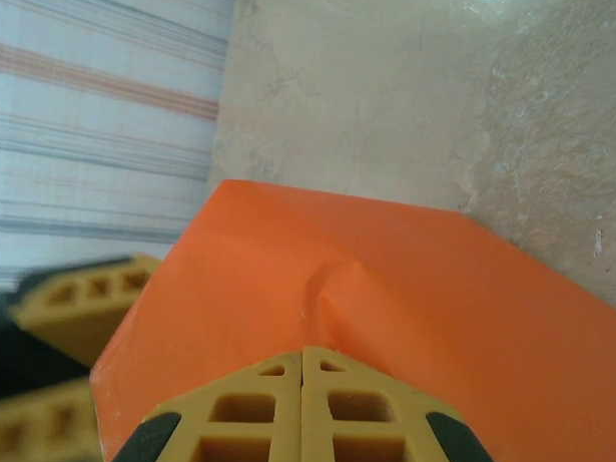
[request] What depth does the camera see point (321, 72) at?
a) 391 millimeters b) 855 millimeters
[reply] a
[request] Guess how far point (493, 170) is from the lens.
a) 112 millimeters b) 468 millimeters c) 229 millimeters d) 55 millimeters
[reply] c
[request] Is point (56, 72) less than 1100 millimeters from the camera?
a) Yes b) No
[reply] a
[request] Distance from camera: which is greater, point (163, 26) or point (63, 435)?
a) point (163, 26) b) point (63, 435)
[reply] a
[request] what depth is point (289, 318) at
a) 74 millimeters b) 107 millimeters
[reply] b
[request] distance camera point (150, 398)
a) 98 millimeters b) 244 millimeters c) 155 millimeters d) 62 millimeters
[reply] a
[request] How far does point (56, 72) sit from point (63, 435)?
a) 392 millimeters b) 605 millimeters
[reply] b
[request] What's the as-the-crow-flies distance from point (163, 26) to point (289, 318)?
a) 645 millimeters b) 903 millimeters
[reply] a
